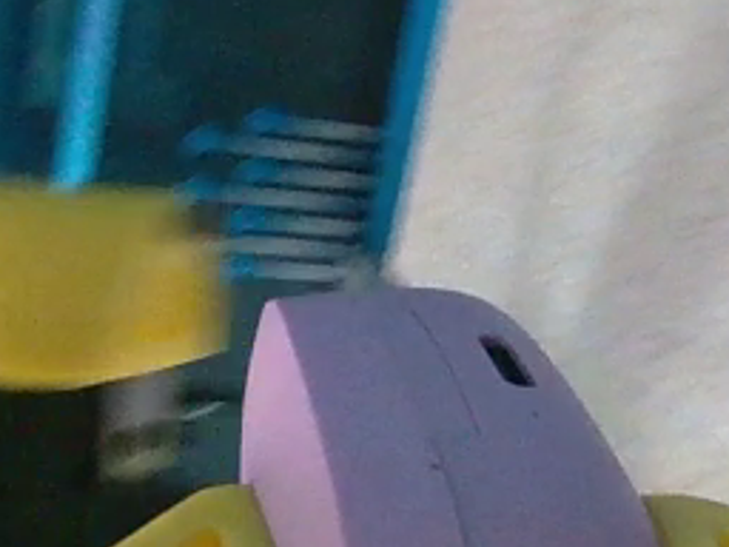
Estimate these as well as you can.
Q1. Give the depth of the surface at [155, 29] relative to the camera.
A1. 29.6 in

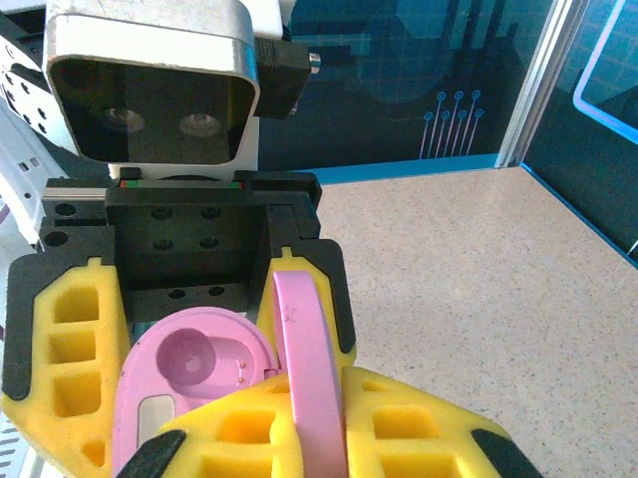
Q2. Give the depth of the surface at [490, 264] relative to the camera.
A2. 23.3 in

